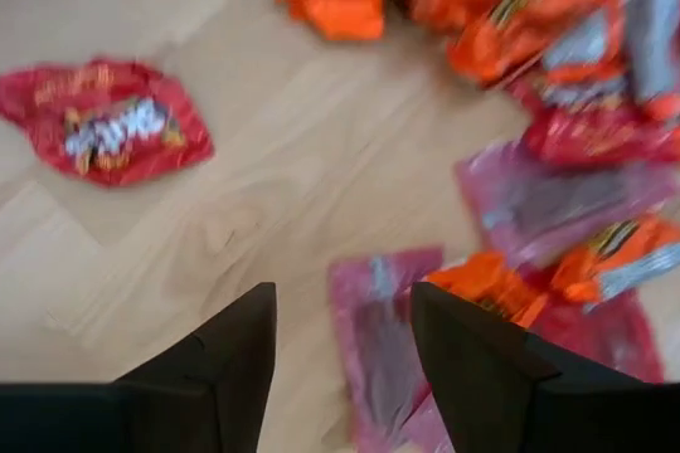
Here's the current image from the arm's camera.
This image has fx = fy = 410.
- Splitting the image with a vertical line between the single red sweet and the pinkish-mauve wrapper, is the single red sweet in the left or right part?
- left
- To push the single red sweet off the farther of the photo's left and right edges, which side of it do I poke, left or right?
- left
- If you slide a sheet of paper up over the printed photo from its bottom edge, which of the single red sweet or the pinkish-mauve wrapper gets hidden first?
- the pinkish-mauve wrapper
